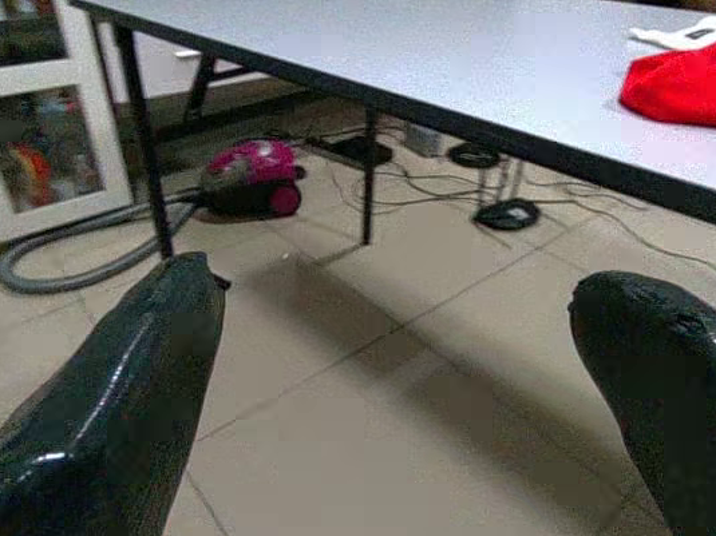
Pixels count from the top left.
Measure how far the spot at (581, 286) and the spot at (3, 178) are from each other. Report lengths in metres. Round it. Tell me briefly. The straight-line distance between the spot at (581, 286) and the spot at (3, 178) is 1.53 metres.
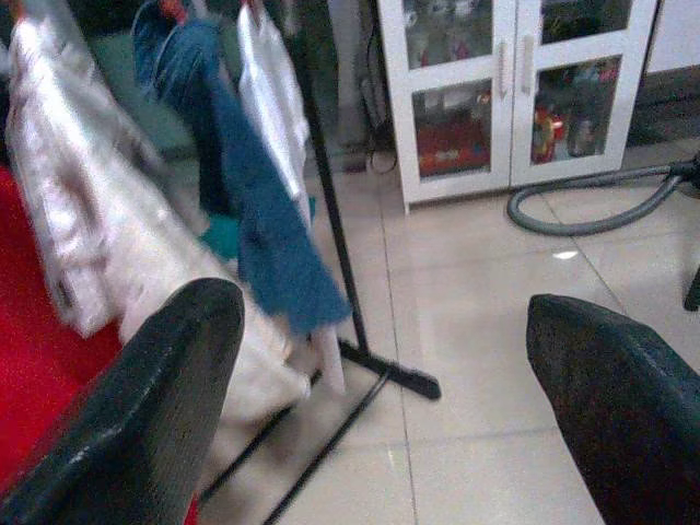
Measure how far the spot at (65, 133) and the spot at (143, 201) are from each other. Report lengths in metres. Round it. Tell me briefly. The straight-line distance between the spot at (65, 133) and the spot at (143, 201) is 0.08 metres.
